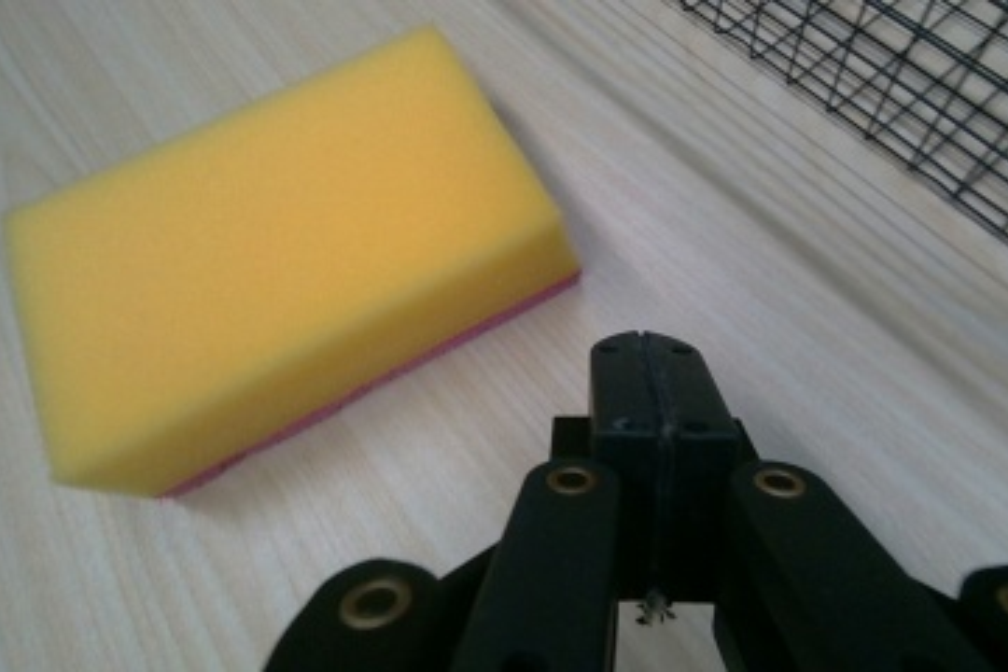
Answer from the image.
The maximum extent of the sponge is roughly 108 mm.
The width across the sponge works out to 71 mm.
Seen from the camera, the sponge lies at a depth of 126 mm.
